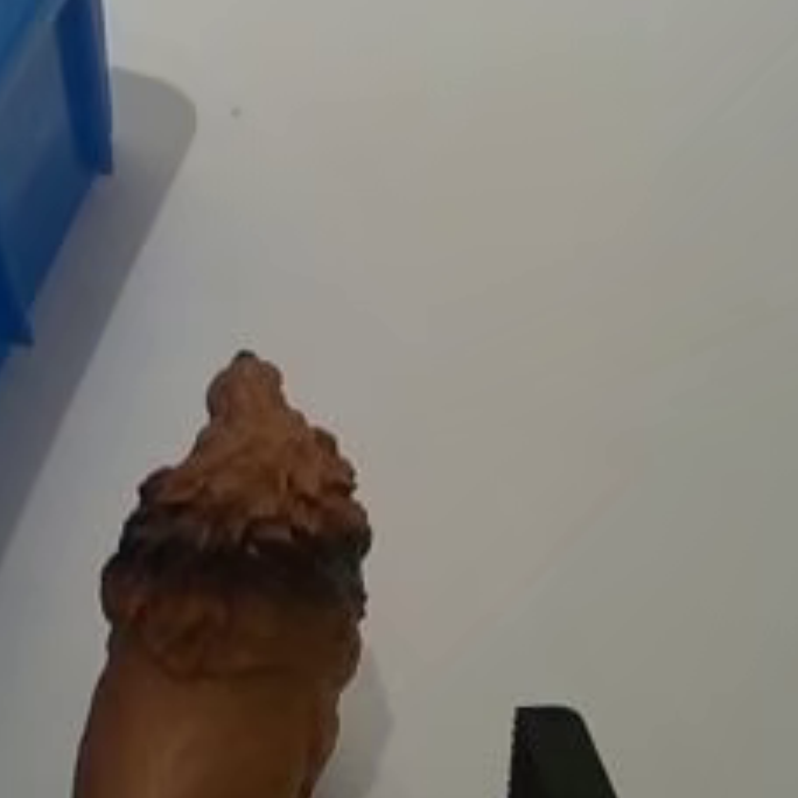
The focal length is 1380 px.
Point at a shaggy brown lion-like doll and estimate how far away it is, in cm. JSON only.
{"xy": [222, 694], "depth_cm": 16.4}
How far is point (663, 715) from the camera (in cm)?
21.8
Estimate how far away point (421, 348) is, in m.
0.264
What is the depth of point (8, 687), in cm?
22.4
